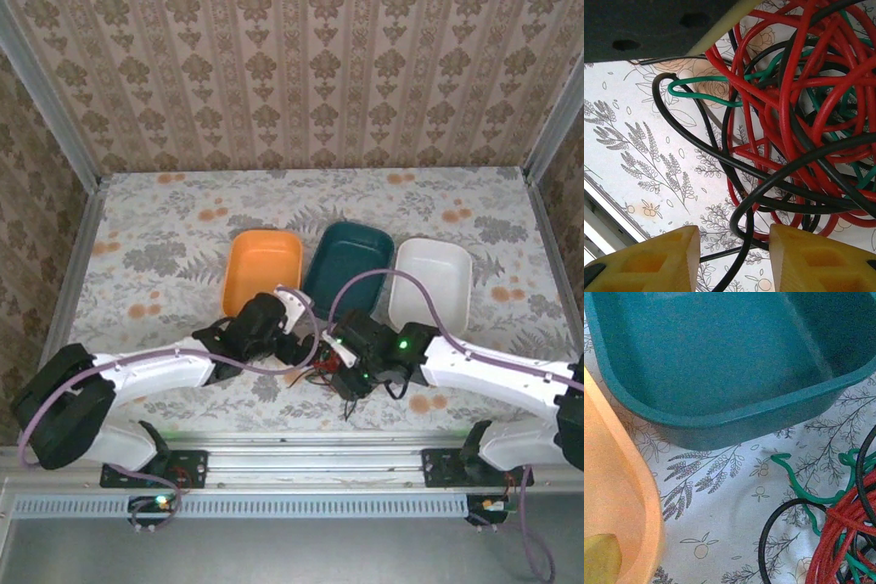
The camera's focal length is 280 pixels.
Question: Looking at this photo, what's the depth of the spot at (615, 334)?
Answer: 18.7 centimetres

Question: I want to know how far the spot at (767, 390) is from the camera.
Answer: 20.8 centimetres

Question: Is the spot at (675, 570) at a shallower depth than the spot at (671, 427)?
Answer: no

Question: What's the depth of the spot at (680, 577) in this frame?
Answer: 15.8 centimetres

Question: what's the real distance the spot at (675, 570) to the spot at (694, 511)
Answer: 3.5 centimetres

Question: Tell me the distance from the viewpoint to the spot at (694, 511).
Answer: 17.3 centimetres

Question: What distance separates the spot at (770, 427) from the camera?
Answer: 17.9 centimetres

